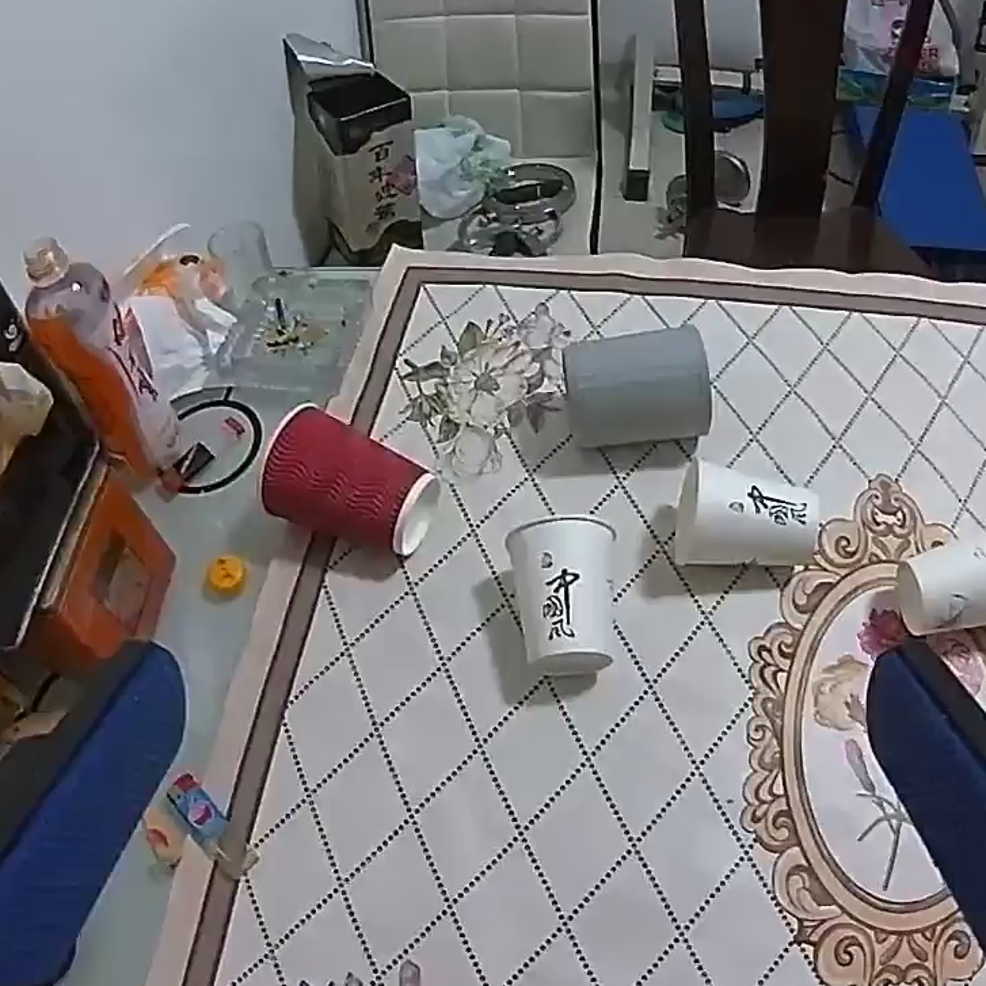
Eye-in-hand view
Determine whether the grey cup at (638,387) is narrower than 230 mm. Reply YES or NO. YES
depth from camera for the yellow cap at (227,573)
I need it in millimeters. That's 601 mm.
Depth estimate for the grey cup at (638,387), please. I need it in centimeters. The depth is 60.8 cm.
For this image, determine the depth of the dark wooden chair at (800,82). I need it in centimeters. I'd estimate 123.3 cm.
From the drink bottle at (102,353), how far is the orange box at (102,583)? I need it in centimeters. Somewhere around 17.4 cm.
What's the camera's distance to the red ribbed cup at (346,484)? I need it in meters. 0.572 m from the camera.
